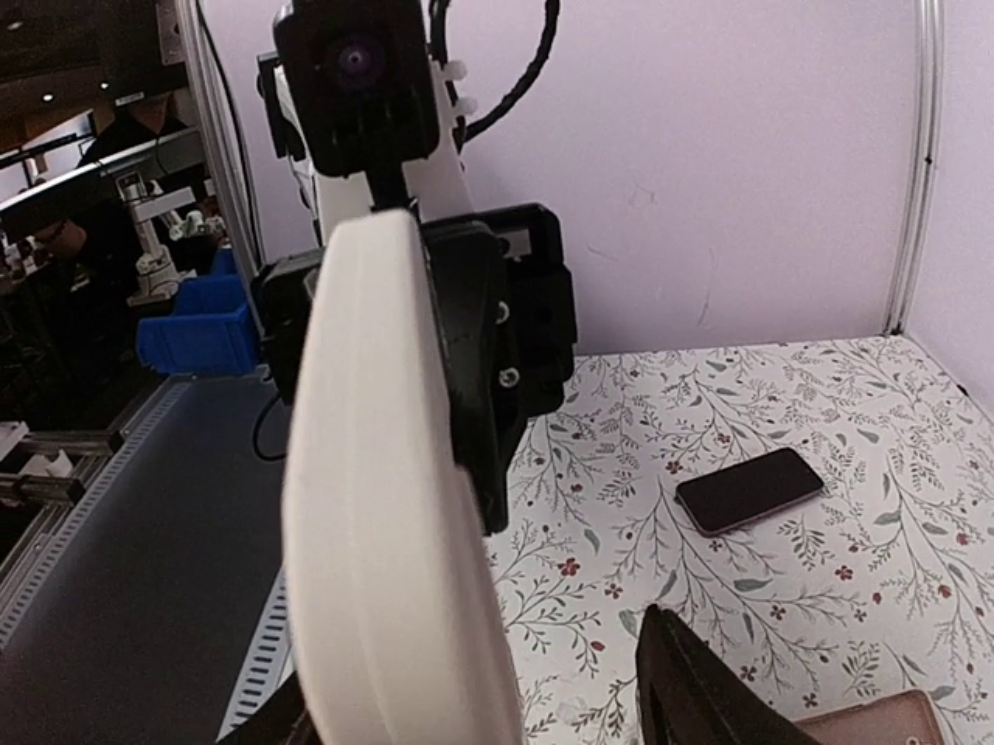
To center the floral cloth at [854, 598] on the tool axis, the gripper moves 299 mm to the right and 236 mm down.
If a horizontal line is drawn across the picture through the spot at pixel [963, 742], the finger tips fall above it.
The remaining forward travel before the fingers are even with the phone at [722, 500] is 303 mm.
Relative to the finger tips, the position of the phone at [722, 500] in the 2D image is higher.
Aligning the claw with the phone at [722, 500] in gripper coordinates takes 212 mm to the right and 223 mm down.
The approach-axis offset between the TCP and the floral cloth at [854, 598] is 169 mm.
